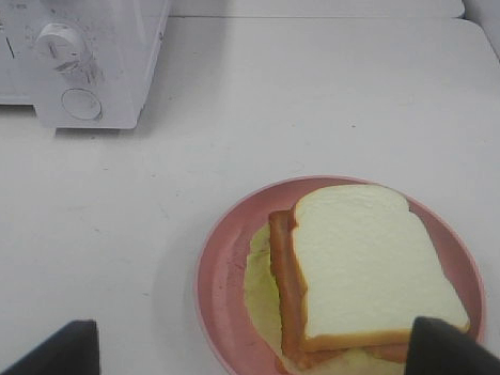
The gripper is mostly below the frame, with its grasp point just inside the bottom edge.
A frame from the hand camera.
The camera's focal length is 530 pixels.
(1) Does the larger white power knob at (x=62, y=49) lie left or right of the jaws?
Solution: Left.
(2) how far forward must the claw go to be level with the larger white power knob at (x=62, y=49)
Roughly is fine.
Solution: 360mm.
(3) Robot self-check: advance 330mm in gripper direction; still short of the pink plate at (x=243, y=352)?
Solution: Nope.
